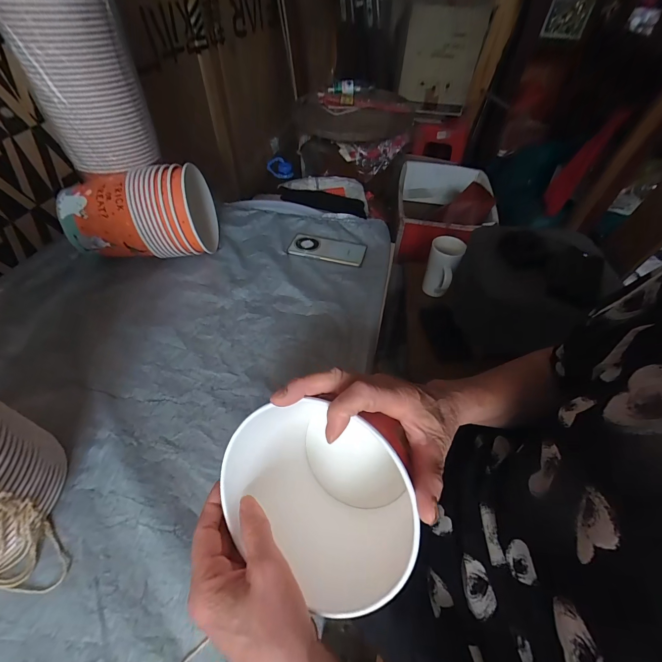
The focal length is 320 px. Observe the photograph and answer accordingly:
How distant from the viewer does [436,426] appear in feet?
0.860

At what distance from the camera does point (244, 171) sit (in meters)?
1.172

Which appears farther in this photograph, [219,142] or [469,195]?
[469,195]

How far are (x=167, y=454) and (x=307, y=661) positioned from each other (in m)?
0.273

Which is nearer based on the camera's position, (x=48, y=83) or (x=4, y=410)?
(x=4, y=410)

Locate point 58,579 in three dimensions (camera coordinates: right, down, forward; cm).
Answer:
(-26.9, 24.5, 31.2)

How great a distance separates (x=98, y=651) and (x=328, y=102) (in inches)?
61.48

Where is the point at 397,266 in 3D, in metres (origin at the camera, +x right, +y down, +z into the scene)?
(0.274, -0.266, 1.315)

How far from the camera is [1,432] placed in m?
0.317

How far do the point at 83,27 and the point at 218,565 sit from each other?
0.722 meters

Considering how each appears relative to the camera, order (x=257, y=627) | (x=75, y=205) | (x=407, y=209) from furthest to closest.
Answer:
(x=407, y=209)
(x=75, y=205)
(x=257, y=627)

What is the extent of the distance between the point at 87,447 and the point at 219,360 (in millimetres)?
188

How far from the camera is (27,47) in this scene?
0.468 metres

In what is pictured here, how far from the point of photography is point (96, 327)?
519 millimetres

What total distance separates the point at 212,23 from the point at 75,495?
3.630 ft

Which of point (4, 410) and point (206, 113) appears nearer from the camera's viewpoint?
point (4, 410)

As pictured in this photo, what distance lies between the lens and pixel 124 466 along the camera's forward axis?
0.377 m

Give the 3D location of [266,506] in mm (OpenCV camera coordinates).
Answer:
(-60, 162, 292)

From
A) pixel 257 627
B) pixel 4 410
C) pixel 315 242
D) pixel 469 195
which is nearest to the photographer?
pixel 257 627

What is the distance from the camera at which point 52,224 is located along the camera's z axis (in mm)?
632

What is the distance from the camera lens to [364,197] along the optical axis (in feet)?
3.676

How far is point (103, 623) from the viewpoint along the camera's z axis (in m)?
0.294

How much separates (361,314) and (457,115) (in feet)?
8.072
